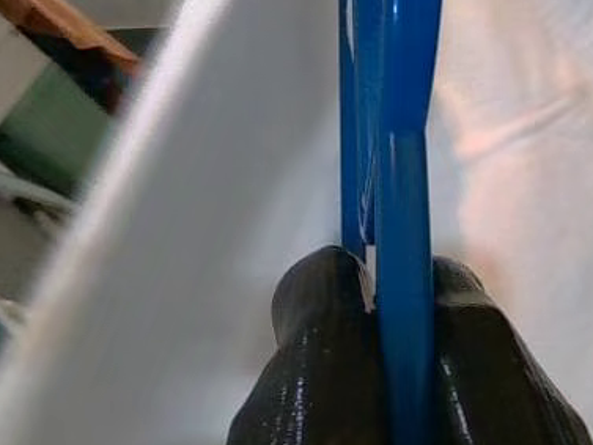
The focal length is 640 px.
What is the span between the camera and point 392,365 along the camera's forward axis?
0.219ft

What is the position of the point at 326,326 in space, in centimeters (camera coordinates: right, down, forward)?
(0.3, 1.2, 7.0)

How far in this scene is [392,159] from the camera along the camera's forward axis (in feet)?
0.237

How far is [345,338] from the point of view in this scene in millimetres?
68

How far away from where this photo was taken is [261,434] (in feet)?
0.202

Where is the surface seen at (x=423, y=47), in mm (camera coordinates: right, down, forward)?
(14, -19, 71)

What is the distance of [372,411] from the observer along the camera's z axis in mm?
62

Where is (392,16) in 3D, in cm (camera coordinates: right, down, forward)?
(1.0, -2.2, 7.0)

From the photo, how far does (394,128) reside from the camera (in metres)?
0.074

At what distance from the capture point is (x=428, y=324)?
68 mm

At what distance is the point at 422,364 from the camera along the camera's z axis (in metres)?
0.066

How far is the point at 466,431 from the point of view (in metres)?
0.060
